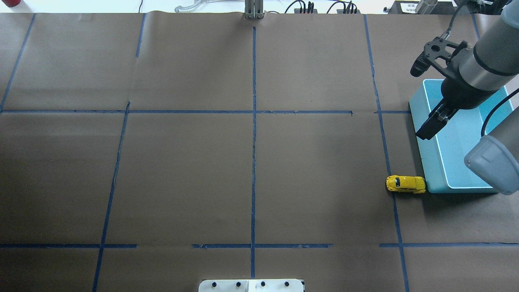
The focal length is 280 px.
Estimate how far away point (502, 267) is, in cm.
74.4
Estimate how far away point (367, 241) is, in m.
0.762
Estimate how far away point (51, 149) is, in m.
0.850
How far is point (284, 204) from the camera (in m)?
0.795
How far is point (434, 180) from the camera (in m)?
0.778
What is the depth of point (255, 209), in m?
0.789
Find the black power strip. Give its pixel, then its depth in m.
(310, 9), 1.123 m
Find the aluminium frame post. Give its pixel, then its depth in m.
(254, 9), 0.992 m
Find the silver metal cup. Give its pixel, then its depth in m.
(423, 7), 1.076 m
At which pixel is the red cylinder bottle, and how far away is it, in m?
(10, 3), 1.162 m
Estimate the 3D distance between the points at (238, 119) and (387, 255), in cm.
57.0
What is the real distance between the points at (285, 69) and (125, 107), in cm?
53.1
